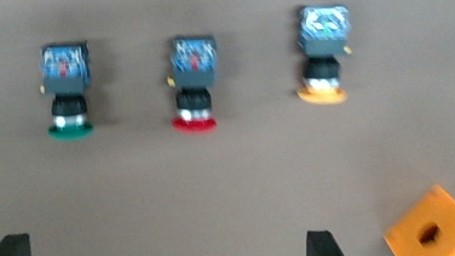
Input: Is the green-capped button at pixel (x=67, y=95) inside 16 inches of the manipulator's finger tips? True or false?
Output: True
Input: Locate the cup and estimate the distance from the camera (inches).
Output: This photo doesn't show any cup.
